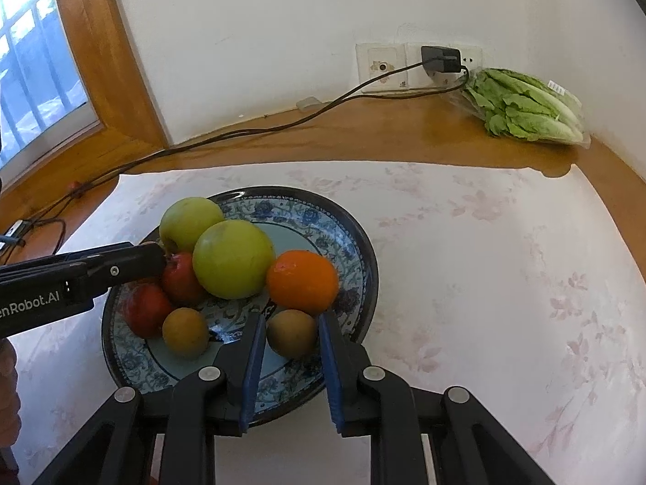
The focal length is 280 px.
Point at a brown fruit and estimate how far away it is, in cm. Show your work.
Location: (292, 329)
Edges: (291, 309), (291, 358)
Span in the image = 358 − 309 = 49 px
Real span ≈ 2.2 cm
Distance = focal length × real span / span in the image = 280 × 2.2 / 49 = 12.6 cm
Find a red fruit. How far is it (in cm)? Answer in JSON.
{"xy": [147, 307], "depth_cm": 13.9}
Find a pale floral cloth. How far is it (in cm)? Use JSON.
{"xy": [513, 291], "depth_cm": 13.2}
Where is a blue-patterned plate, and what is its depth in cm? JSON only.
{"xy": [297, 218], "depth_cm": 19.9}
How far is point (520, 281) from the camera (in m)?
0.134
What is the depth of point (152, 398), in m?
0.070
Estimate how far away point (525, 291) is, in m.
0.129
